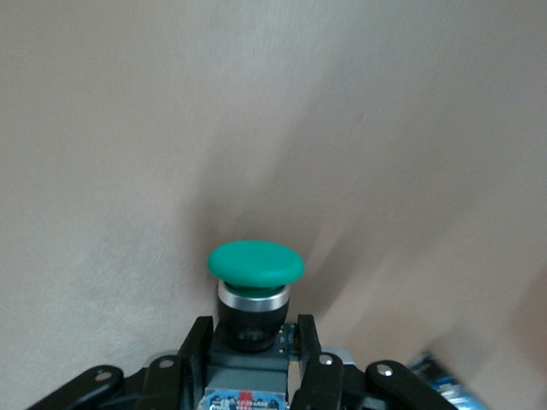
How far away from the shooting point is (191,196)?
0.155 metres

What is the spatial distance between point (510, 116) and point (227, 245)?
0.148 meters

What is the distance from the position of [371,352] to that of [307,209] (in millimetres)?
86

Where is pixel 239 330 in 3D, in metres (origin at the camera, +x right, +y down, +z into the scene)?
(-0.014, 0.048, 0.130)

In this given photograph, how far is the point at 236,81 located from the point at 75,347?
0.500 ft

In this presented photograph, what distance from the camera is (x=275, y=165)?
15.5 cm

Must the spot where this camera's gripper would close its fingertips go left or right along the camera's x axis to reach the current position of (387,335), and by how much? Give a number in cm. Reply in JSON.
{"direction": "right", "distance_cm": 6.9}

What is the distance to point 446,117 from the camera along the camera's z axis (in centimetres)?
15.6

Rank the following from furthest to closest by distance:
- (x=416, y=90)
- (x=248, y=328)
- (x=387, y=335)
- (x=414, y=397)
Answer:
(x=387, y=335) > (x=416, y=90) > (x=248, y=328) > (x=414, y=397)

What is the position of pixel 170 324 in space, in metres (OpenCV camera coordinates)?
(-0.053, 0.058, 0.166)

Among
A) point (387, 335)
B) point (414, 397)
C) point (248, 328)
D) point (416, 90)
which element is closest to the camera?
point (414, 397)

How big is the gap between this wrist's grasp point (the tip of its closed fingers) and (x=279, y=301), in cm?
4.5

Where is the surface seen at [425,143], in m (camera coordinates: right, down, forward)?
(0.071, -0.031, 0.158)

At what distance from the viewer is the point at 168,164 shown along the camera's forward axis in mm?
152

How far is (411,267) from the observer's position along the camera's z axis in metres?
0.168

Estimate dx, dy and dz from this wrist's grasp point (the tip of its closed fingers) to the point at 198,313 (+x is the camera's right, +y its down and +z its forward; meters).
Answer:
(-0.029, -0.009, 0.002)

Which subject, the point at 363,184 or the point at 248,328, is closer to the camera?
the point at 248,328

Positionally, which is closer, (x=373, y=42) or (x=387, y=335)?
(x=373, y=42)

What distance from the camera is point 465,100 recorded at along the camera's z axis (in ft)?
0.509

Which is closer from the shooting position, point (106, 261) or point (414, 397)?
point (414, 397)

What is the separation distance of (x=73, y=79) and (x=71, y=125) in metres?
0.019

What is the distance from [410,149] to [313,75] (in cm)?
5.8

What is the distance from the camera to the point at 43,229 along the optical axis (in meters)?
0.154

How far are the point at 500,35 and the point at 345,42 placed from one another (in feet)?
0.237

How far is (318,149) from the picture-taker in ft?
0.508

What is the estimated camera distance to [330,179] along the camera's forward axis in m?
0.158

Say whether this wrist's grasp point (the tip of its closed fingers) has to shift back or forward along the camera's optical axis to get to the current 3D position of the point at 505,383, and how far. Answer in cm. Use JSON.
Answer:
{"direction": "forward", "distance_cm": 2.0}
